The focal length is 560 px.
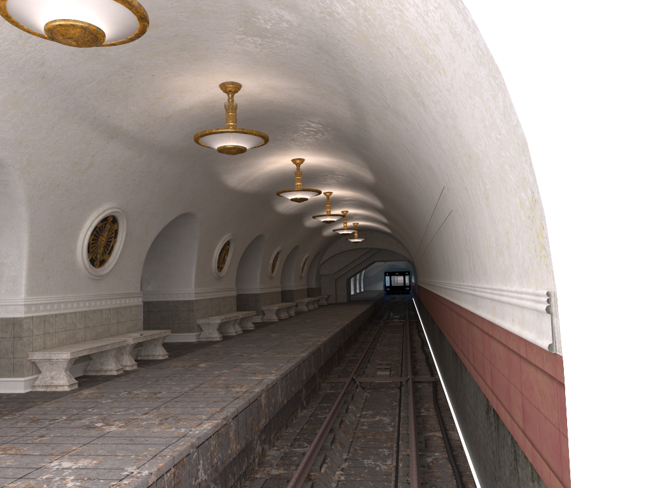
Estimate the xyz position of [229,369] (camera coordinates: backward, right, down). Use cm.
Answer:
(-868, -147, 193)

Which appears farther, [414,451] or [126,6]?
[414,451]

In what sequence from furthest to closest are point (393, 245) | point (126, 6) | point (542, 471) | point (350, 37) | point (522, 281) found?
point (393, 245)
point (350, 37)
point (126, 6)
point (522, 281)
point (542, 471)

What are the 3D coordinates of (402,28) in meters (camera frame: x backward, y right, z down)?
(-3.58, 0.49, -1.37)

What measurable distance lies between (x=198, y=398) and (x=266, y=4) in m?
4.31

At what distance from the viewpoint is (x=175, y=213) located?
11.2 m

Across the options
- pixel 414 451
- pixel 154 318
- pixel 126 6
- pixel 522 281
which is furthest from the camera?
pixel 154 318

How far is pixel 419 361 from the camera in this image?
51.8 ft

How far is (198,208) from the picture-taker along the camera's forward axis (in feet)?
39.8

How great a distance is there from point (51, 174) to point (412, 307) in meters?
39.8

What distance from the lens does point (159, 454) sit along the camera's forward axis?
14.4ft

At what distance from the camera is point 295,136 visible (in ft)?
34.3

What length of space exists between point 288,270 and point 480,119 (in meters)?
22.3

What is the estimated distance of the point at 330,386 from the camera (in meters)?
12.5

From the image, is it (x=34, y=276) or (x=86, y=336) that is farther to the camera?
(x=86, y=336)

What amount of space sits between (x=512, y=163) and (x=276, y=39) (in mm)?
3903

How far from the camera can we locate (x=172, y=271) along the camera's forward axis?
44.0 ft

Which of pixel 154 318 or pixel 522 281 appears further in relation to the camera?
pixel 154 318

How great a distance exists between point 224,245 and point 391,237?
16.5m

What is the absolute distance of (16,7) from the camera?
12.4 ft

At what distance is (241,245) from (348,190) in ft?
11.6

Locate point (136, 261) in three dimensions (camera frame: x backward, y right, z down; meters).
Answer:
(-10.39, -3.48, 0.32)

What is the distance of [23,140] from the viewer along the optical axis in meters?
6.49
